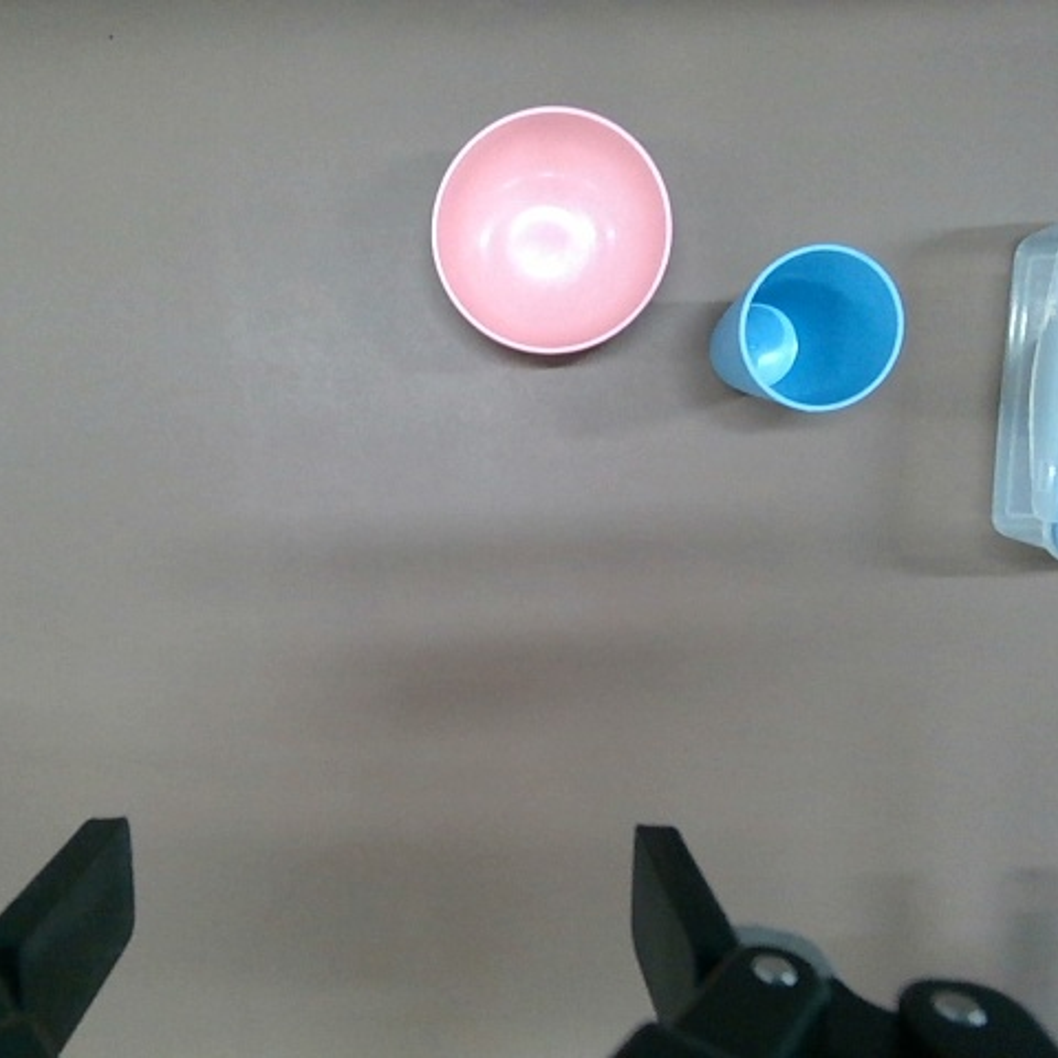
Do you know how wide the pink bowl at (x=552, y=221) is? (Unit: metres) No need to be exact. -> Around 0.14 metres across.
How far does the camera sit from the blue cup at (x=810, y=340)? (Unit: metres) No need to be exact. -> Close to 0.51 metres.
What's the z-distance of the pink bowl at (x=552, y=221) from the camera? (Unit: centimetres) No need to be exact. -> The camera is 52 centimetres from the pink bowl at (x=552, y=221).
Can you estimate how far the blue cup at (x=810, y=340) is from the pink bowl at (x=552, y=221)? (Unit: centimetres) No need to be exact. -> I'd say 17 centimetres.
